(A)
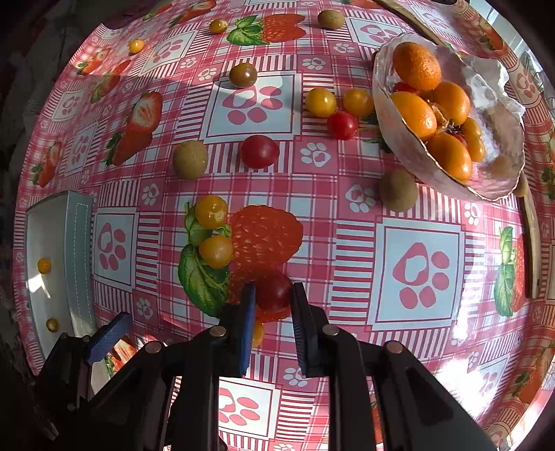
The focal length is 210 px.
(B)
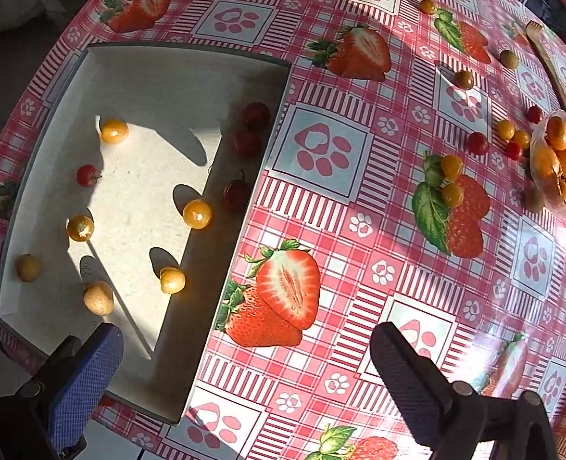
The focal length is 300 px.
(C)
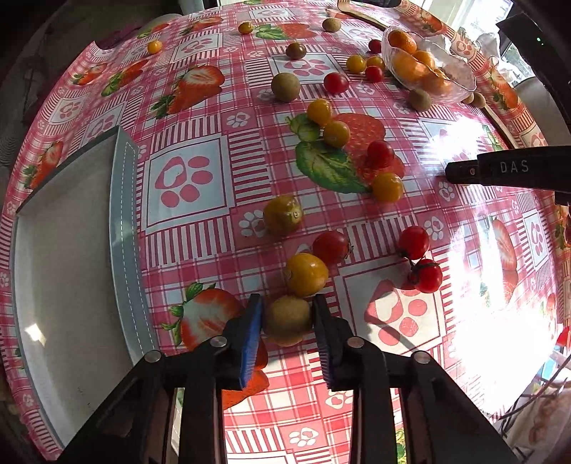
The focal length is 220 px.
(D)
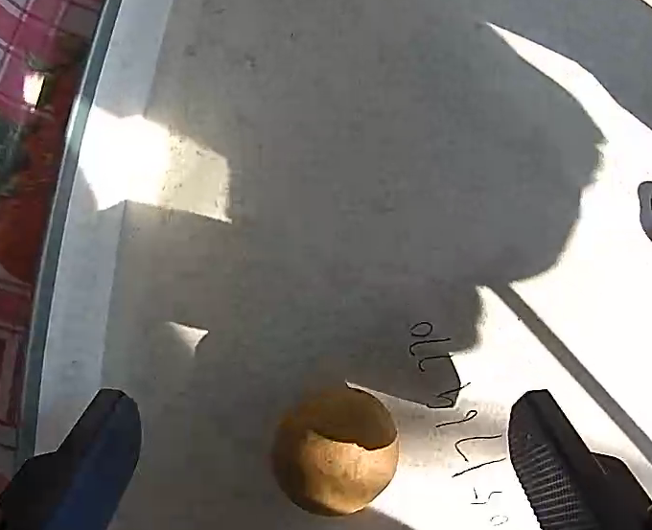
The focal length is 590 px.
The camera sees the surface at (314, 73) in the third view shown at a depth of 7 inches.
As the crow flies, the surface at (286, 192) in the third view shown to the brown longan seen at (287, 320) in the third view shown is 3 inches.
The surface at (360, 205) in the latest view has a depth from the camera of 6 inches.
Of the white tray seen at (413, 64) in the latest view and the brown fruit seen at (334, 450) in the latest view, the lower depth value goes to the brown fruit.
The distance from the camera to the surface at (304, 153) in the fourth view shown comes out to 6 inches.
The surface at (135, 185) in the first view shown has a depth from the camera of 6 inches.
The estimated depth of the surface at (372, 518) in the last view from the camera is 5 inches.
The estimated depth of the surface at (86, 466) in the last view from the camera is 3 inches.
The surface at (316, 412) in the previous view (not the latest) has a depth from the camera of 4 inches.
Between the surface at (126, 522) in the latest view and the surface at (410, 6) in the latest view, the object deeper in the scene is the surface at (410, 6) in the latest view.
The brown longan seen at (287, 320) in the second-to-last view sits 4 inches from the camera.
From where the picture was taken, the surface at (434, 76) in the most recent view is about 6 inches away.
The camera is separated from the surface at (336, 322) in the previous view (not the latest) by 4 inches.
